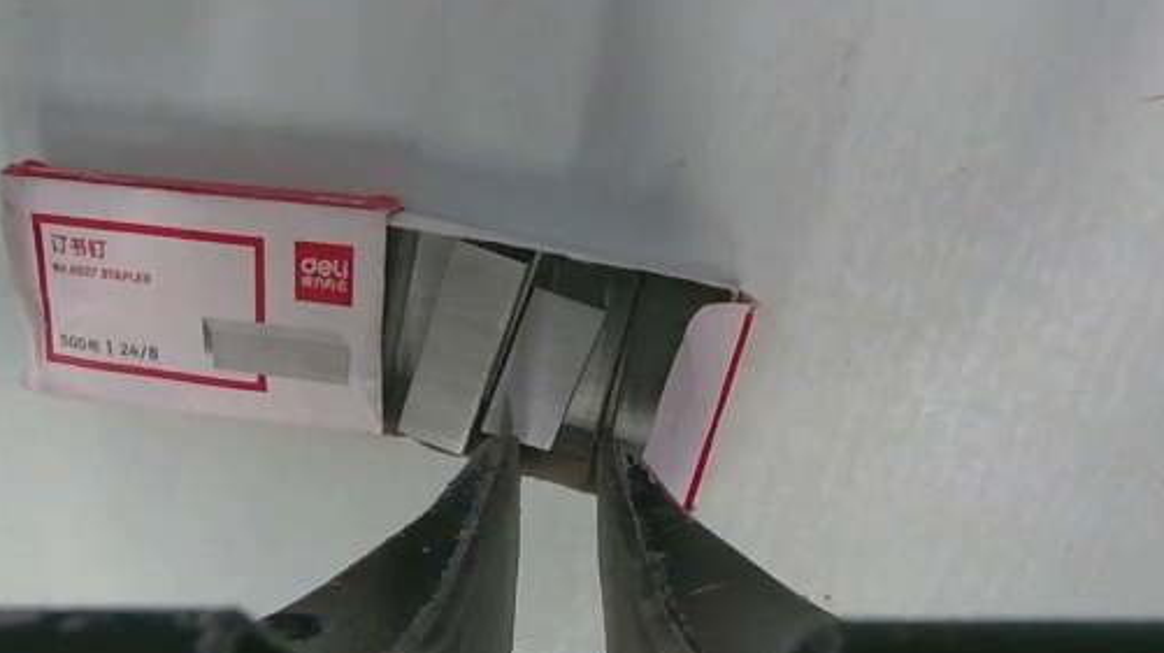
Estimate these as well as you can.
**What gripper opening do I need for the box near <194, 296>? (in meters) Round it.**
It's about 0.04 m across.

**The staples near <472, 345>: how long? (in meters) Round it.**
Looks like 0.03 m.

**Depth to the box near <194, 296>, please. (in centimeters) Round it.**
15 cm.

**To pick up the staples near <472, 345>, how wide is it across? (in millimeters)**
Just about 12 mm.

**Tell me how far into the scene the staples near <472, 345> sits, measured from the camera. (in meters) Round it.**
0.15 m, roughly.

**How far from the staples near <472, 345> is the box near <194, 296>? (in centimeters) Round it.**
Best guess: 5 cm.

